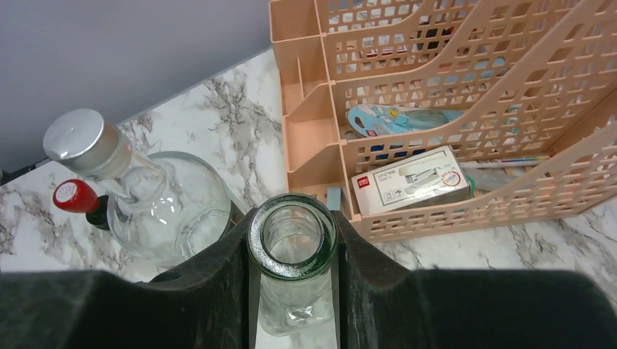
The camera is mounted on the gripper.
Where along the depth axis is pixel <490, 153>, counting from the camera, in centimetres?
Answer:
36.6cm
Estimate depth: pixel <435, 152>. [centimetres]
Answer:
33.4cm
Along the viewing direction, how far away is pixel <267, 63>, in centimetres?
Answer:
49.6cm
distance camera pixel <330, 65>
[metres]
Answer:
0.429m
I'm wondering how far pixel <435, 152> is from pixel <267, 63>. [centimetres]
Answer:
29.9cm
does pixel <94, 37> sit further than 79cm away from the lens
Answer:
No
